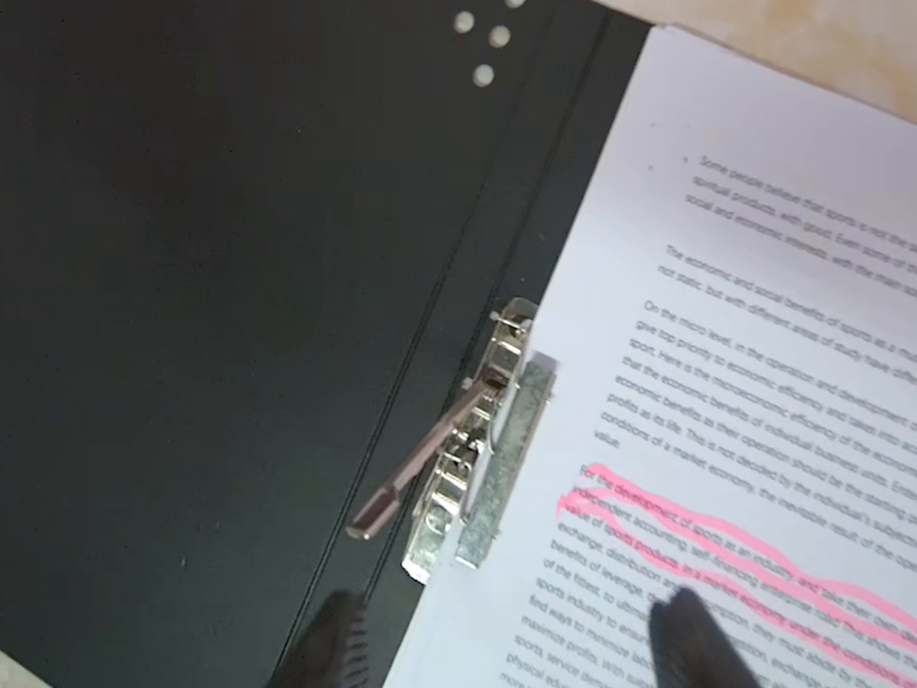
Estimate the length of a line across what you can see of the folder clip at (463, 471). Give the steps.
Actual size ≈ 8.5 cm
Endpoints: (402, 562), (543, 356)
Size in pixels = √((543 - 402)² + (562 - 356)²) = 250 px
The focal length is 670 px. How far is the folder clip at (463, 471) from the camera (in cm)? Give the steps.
Depth = focal length · actual size / size in pixels = 670 · 8.5 / 250 = 22.8 cm
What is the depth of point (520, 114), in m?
0.244
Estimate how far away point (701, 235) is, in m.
0.229
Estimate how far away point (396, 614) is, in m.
0.237
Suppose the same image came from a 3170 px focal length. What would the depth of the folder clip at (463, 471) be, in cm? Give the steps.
Depth = focal length · actual size / size in pixels = 3170 · 8.5 / 250 = 107.8 cm
